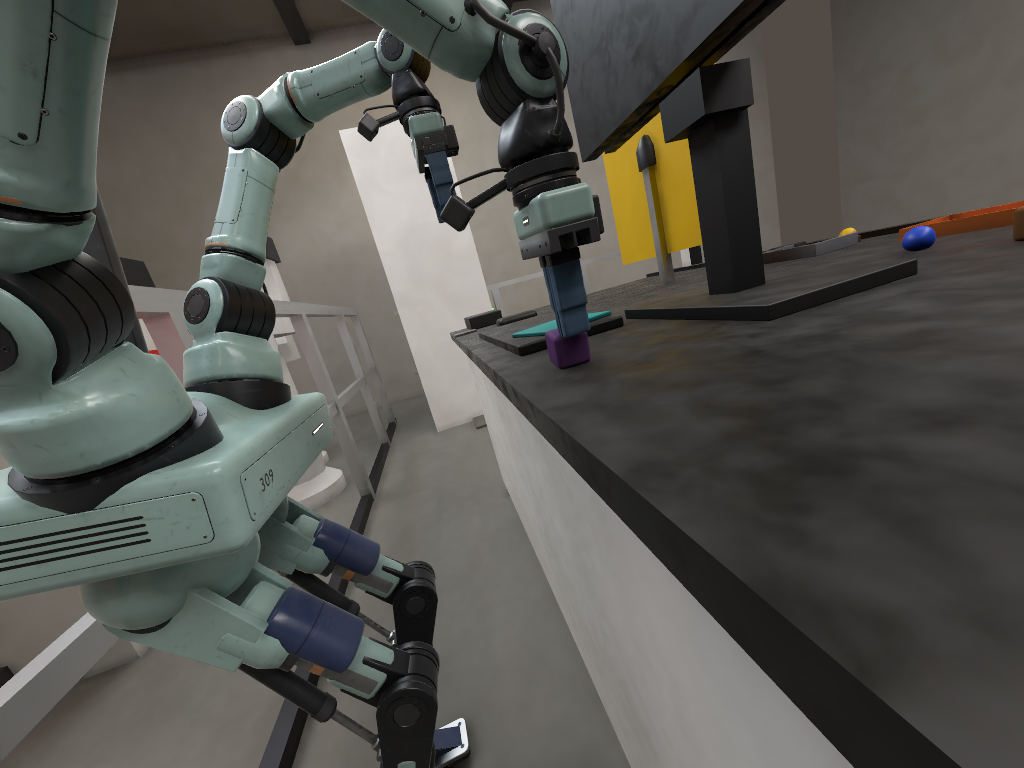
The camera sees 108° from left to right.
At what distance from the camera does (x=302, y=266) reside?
167.76 inches

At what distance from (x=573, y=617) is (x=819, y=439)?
818mm

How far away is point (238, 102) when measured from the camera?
0.624m

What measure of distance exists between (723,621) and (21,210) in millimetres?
486

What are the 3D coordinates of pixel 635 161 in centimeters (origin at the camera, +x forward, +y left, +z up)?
(115.8, -38.1, 68.7)

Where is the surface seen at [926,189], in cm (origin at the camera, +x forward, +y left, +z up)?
(496.0, -547.8, 257.0)

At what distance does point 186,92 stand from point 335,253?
197.5 cm

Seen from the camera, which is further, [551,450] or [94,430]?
[551,450]

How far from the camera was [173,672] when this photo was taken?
1.261 meters

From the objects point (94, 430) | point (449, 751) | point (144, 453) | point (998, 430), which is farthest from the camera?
point (449, 751)

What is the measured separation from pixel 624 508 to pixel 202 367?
661mm

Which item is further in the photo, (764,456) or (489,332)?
(489,332)

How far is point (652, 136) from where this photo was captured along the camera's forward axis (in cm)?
105.5

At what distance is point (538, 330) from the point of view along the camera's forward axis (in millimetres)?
638

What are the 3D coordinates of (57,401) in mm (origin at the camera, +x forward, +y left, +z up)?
(318, 386, -15)

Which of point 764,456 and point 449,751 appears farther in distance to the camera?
point 449,751

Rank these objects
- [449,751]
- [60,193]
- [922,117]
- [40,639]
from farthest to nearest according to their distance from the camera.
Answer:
[922,117] > [40,639] > [449,751] > [60,193]

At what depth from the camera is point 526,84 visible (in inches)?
11.84

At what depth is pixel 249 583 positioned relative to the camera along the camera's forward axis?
51.3cm

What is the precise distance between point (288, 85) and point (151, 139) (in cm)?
496.7

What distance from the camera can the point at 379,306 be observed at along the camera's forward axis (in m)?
4.506

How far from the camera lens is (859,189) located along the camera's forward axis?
5668 millimetres

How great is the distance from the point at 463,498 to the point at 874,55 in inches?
308.46
